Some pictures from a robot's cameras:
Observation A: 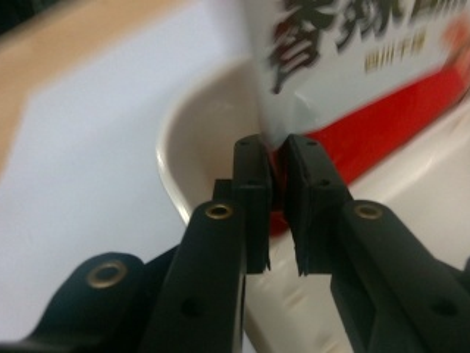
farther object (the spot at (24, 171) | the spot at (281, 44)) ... The spot at (24, 171)
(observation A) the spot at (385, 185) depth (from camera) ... 16 centimetres
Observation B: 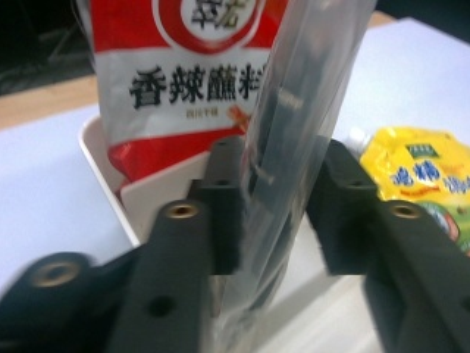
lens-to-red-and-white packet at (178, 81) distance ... 21 centimetres
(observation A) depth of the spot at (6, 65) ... 29 centimetres
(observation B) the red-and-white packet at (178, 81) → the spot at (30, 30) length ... 175 centimetres
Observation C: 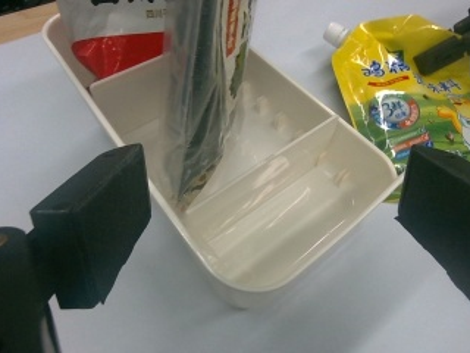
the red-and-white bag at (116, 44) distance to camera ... 23 centimetres
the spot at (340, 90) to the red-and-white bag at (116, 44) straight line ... 21 centimetres
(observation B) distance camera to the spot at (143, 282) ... 6 centimetres
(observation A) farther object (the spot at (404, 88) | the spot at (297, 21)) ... The spot at (404, 88)
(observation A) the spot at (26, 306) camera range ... 19 centimetres
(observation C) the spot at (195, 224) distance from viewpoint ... 19 centimetres
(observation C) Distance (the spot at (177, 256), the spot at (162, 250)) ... 1 centimetre
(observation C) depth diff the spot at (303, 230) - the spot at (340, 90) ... -9 centimetres
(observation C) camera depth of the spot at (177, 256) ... 22 centimetres
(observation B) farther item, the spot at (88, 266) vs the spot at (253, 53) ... The spot at (253, 53)
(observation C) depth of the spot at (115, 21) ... 23 centimetres
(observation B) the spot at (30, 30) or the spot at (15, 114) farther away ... The spot at (30, 30)
